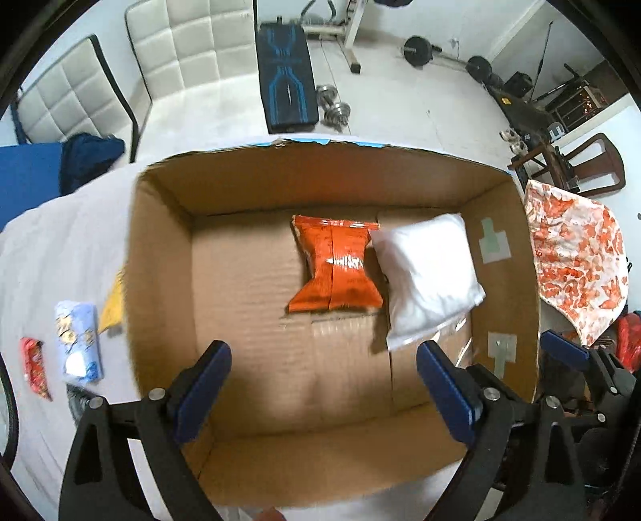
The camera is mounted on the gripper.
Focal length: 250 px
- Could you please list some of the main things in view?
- Cardboard box, packets, chairs, dumbbells, gripper
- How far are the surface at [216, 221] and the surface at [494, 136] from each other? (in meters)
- 2.090 m
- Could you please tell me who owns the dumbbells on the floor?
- Sorry, I can't tell from the photo.
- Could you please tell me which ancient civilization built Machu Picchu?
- The Inca civilization
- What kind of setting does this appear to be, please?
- An indoor room with exercise equipment
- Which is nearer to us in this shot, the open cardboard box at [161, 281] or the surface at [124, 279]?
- The surface at [124, 279]
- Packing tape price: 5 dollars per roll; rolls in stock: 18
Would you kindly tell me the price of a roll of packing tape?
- 5 dollars per roll
